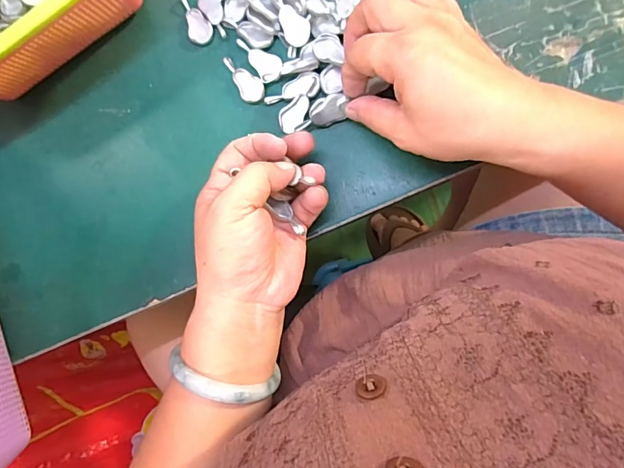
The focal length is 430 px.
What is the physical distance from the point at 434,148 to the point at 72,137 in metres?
0.275

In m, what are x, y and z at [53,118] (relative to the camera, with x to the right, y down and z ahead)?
(-0.209, -0.094, 0.337)

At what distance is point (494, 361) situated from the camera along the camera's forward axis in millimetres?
165

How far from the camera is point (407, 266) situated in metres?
0.289

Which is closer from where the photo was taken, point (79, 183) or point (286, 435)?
point (286, 435)

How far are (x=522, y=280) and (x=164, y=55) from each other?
0.294 meters

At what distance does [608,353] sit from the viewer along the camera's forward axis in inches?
5.70

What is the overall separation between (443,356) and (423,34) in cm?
16.3

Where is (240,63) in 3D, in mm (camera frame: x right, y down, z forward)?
(-53, -126, 314)

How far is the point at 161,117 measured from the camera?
323 mm

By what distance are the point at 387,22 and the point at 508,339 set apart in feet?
0.598

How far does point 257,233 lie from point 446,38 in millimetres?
143

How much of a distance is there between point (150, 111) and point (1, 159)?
0.132m

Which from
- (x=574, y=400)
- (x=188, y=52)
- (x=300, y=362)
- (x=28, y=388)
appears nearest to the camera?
(x=574, y=400)

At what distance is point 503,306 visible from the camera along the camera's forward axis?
182 millimetres

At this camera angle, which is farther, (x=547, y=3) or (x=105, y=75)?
(x=105, y=75)

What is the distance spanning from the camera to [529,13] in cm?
29.1

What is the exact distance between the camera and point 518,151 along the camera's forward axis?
0.753 feet

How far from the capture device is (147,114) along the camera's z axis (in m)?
0.327

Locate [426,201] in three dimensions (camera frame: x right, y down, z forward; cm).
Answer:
(26.9, -7.7, 101.8)

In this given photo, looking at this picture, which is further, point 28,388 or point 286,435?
point 28,388

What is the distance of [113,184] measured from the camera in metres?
0.325

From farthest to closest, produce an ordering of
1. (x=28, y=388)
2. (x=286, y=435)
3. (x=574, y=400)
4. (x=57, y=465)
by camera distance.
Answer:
1. (x=28, y=388)
2. (x=57, y=465)
3. (x=286, y=435)
4. (x=574, y=400)
